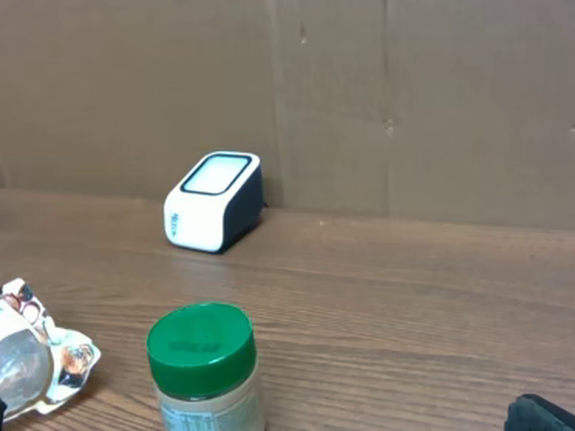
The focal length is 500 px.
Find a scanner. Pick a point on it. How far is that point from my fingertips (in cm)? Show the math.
Where the fingertips would meet: pixel (265, 418), depth ≈ 9.5 cm
Scanner: pixel (214, 203), depth ≈ 58.5 cm
Forward = object depth - fingertip depth = 58.5 - 9.5 = 49.0 cm
Right of the fingertips ≈ -6.0 cm
Down from the fingertips ≈ -7.1 cm
Distance = √(forward² + right² + down²) = √(49.0² + (-6.0)² + (-7.1)²) = 49.9 cm
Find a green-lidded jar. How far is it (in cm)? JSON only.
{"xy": [204, 383], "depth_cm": 28.7}
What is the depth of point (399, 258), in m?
0.542
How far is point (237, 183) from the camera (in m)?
0.602
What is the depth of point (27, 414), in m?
0.381
